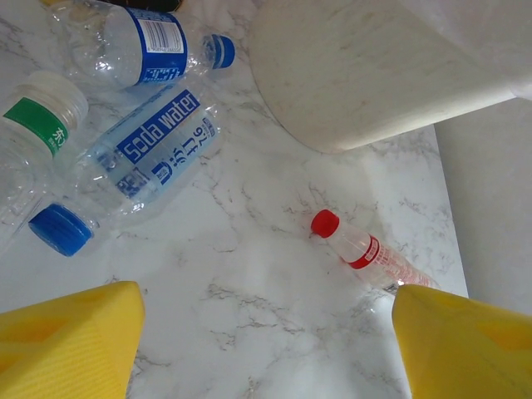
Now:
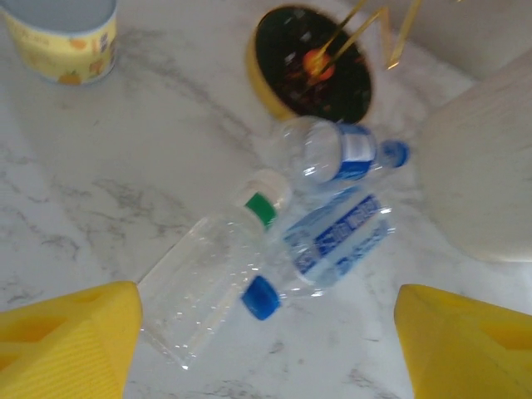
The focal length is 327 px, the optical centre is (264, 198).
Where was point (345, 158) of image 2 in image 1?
[146, 49]
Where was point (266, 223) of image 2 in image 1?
[48, 136]
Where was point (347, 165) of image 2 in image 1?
[151, 58]
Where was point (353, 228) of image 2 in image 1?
[170, 128]
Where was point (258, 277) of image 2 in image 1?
[50, 205]
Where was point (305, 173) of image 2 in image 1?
[96, 70]
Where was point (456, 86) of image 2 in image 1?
out of view
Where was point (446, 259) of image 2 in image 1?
[294, 159]
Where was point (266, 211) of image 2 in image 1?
[43, 121]
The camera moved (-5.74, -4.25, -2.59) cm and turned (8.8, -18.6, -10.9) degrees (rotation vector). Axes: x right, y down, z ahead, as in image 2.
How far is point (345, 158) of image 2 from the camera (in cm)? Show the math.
Match in image 1: (146, 49)
Lens distortion: small
Without the rotation = (146, 49) rotated by (-8.8, 18.6, 10.9) degrees = (282, 104)
Disparity in x = 282 − 345 = -63 px
Pixels from centre = 282 − 264 = 18 px
Depth = (focal length × move right − pixels from centre × move ahead) ÷ disparity = (327 × (-5.74) − 18 × (-2.59)) ÷ (-63) = (-1876.98 − (-46.62)) ÷ (-63) = -1830.36 ÷ (-63) = 29.1 cm
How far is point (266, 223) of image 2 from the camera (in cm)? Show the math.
Match in image 1: (48, 136)
Lens distortion: small
Without the rotation = (48, 136) rotated by (-8.8, 18.6, 10.9) degrees = (188, 167)
Disparity in x = 188 − 266 = -78 px
Pixels from centre = 188 − 264 = -76 px
Depth = (focal length × move right − pixels from centre × move ahead) ÷ disparity = (327 × (-5.74) − (-76) × (-2.59)) ÷ (-78) = (-1876.98 − 196.84) ÷ (-78) = -2073.82 ÷ (-78) = 26.6 cm
